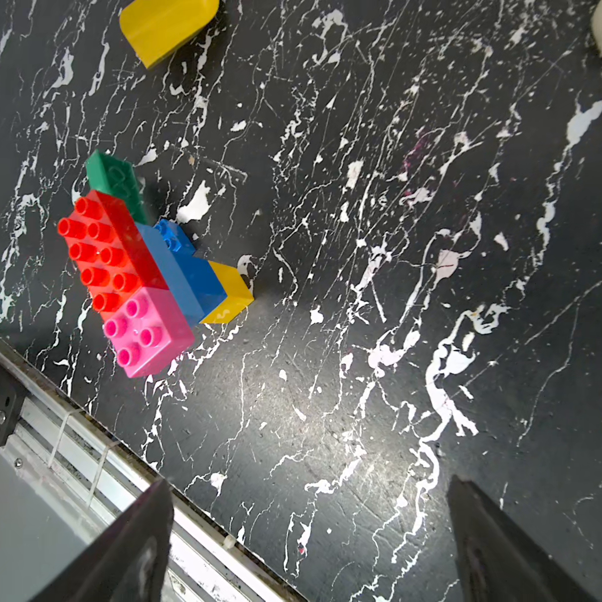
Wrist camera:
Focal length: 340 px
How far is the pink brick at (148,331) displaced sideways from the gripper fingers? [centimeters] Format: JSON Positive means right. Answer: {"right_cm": -8.4}
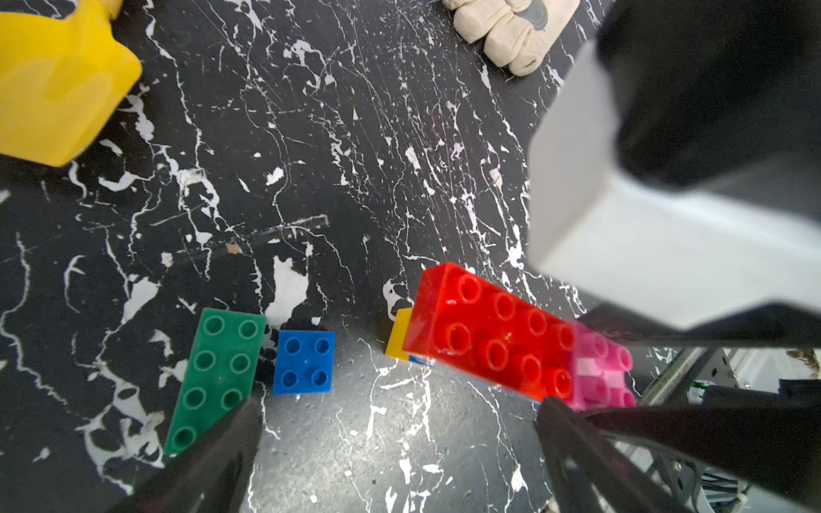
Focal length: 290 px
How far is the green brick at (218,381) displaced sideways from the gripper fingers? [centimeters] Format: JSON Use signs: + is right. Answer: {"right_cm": -9.2}
